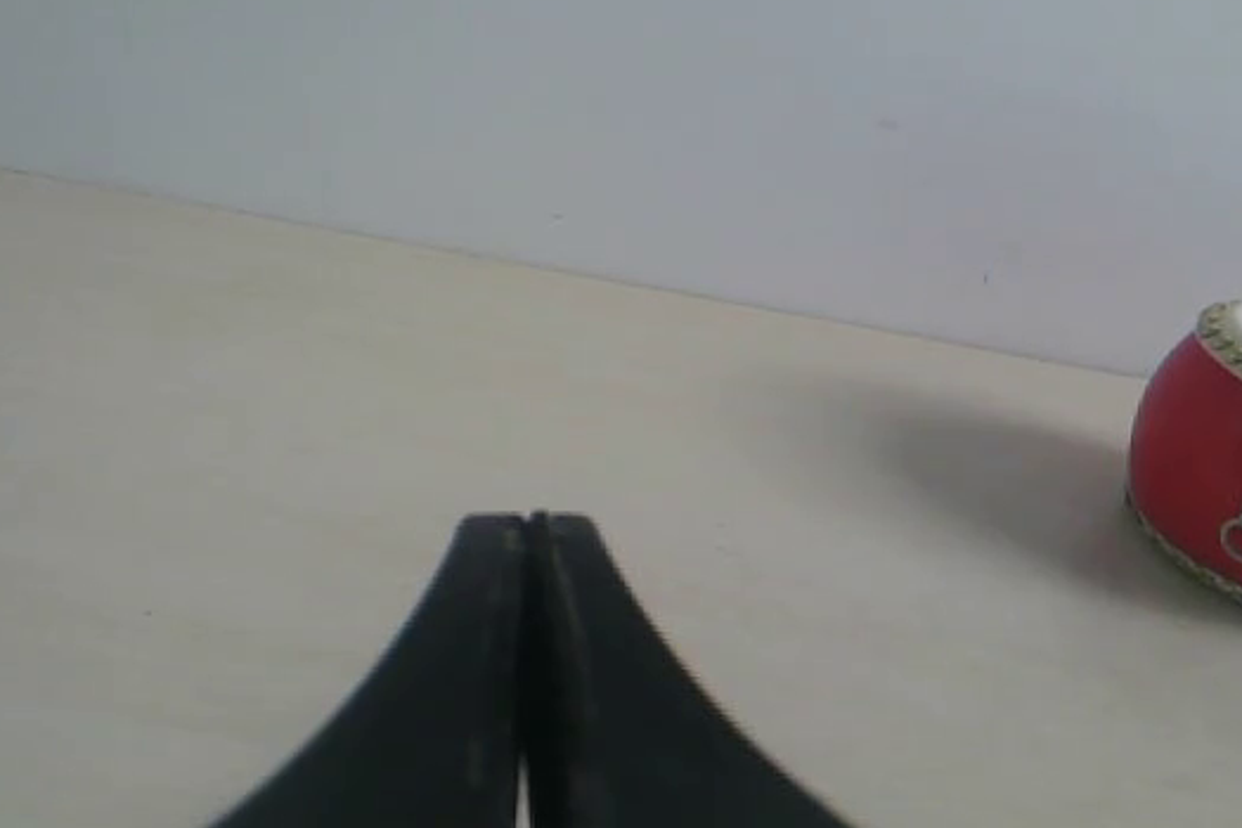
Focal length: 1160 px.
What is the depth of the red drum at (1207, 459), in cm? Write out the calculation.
True size ≈ 11.7 cm
Endpoints: (1207, 311), (1207, 583)
Size in the image = 583 − 311 = 272 px
Depth = focal length × true size ÷ size in the image = 1160 × 11.7 ÷ 272 = 49.9 cm
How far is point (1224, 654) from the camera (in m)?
0.47
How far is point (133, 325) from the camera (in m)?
0.57
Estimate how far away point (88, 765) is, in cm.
34.0
